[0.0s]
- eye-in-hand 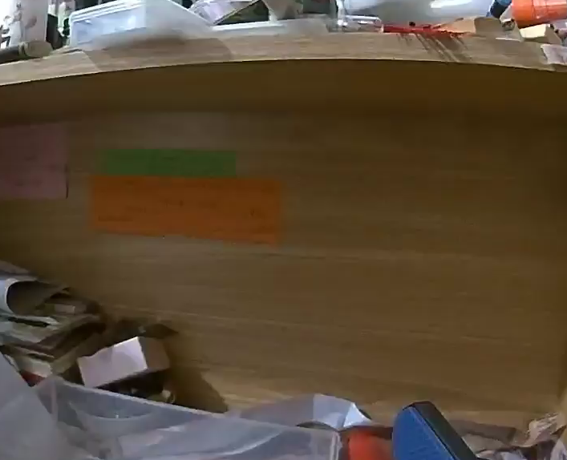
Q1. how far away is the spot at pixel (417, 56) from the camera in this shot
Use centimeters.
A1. 24.3 centimetres

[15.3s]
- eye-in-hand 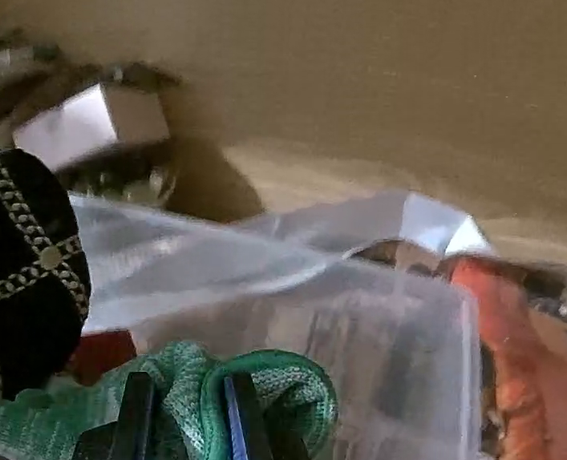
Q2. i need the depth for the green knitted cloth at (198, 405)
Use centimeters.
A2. 10.6 centimetres

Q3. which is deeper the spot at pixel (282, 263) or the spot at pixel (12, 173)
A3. the spot at pixel (282, 263)

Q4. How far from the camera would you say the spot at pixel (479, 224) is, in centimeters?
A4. 30.6 centimetres

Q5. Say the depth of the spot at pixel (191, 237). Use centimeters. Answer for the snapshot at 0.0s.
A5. 50.0 centimetres

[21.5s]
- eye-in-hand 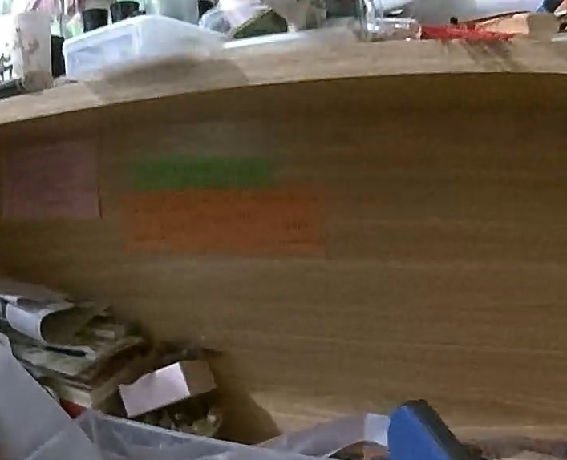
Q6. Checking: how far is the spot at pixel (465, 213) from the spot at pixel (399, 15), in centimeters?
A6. 22.9 centimetres

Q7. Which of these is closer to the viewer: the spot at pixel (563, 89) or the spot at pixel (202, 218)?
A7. the spot at pixel (563, 89)

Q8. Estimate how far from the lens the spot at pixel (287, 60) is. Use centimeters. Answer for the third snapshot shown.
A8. 21.8 centimetres

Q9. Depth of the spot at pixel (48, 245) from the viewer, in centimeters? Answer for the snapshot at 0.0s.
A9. 52.3 centimetres

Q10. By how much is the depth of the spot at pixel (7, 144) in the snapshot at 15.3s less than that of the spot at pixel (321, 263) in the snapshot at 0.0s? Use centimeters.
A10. 21.8 centimetres

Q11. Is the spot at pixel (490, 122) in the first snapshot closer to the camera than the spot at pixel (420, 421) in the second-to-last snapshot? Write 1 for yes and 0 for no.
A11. 0

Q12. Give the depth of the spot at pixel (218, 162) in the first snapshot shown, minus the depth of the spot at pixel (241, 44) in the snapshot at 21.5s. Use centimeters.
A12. 26.1 centimetres

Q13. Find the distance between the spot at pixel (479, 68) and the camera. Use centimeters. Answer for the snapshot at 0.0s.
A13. 24.7 centimetres

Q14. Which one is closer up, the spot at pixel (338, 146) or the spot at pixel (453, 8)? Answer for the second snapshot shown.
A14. the spot at pixel (453, 8)

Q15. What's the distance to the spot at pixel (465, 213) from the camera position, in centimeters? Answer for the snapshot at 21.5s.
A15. 41.8 centimetres

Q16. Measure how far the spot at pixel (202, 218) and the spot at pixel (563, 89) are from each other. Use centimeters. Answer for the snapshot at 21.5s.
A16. 34.5 centimetres

